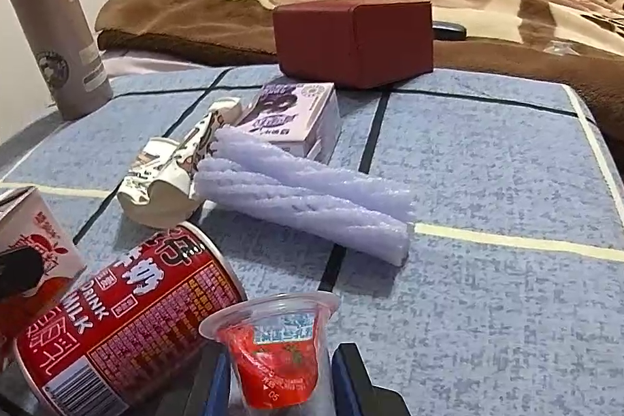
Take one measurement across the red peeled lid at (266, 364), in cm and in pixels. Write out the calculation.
True span ≈ 2.2 cm
Opposite edges: (236, 369), (318, 357)
Span in pixels = √((318 - 236)² + (369 - 357)²) = 83 px
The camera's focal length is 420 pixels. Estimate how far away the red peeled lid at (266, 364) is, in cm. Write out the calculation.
Distance from the camera = focal length × true span / span in pixels = 420 × 2.2 / 83 = 11.1 cm
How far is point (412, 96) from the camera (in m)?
0.292
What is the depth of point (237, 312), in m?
0.121
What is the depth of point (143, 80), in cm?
41.3
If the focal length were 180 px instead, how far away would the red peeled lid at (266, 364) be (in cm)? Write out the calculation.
Distance from the camera = focal length × true span / span in pixels = 180 × 2.2 / 83 = 4.8 cm
